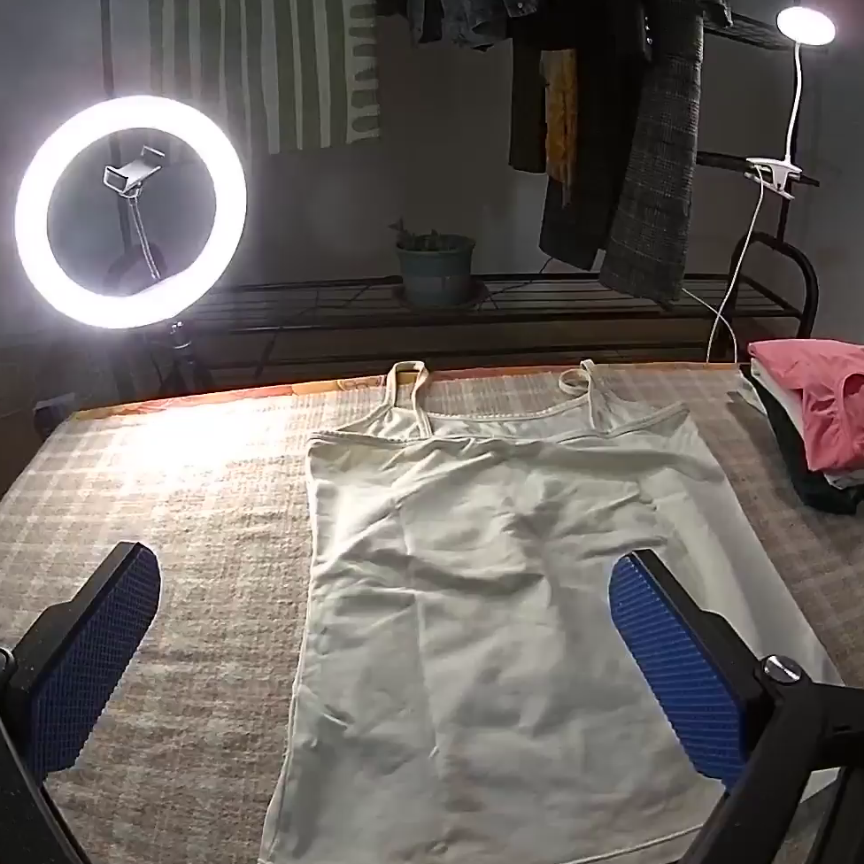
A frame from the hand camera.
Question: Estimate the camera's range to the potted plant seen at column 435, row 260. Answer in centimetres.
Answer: The potted plant seen at column 435, row 260 sits about 96.8 cm away.

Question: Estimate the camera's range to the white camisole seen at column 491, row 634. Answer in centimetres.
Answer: The white camisole seen at column 491, row 634 sits about 30.5 cm away.

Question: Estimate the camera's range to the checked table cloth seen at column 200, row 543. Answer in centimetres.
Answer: The checked table cloth seen at column 200, row 543 sits about 41.1 cm away.

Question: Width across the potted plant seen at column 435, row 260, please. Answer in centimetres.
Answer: 13.3 cm wide.

